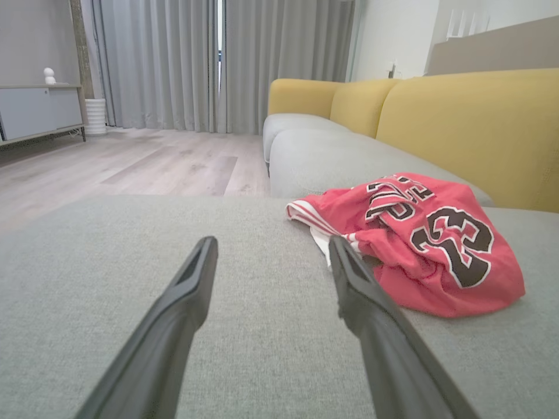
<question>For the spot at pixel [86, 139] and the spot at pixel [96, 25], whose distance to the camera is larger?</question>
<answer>The spot at pixel [96, 25]</answer>
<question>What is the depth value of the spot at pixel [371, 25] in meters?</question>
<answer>2.79 metres</answer>
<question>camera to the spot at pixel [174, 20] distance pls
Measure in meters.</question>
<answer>3.26 metres</answer>
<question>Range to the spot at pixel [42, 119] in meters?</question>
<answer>2.06 metres</answer>
